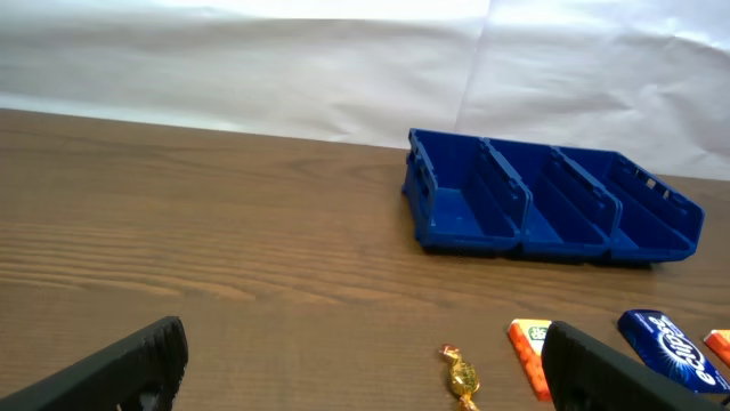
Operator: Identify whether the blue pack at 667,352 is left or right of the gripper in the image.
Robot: Right
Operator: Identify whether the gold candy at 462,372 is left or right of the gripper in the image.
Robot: Right
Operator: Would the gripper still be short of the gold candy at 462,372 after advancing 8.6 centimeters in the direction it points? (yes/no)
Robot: Yes
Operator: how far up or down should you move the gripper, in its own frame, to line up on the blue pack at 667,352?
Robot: Down: 6.2 inches
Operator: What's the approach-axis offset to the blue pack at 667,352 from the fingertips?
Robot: 6.0 inches
